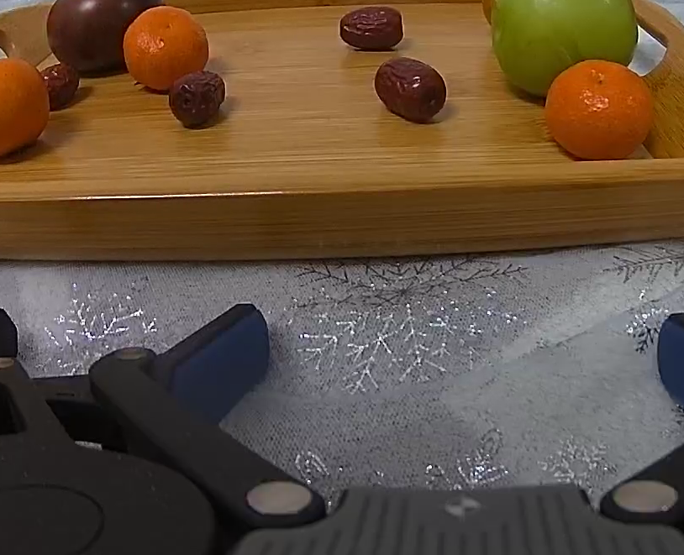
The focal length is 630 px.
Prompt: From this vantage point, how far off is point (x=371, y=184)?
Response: 6.4 inches

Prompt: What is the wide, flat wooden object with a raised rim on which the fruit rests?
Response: A wooden tray.

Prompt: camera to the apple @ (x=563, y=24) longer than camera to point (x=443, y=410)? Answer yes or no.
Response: yes

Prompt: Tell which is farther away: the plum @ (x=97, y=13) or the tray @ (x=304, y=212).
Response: the plum

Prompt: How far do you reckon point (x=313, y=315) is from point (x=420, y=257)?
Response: 1.4 inches

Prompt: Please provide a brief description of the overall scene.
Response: A wooden tray holding small orange citrus fruits, wrinkled dark red dried fruits, a large green fruit and a dark purplish round fruit stands on a cloth decorated with glittering snowflakes. The black and blue parts of a gripper are visible in the foreground.

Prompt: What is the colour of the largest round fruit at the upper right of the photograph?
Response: The fruit is green.

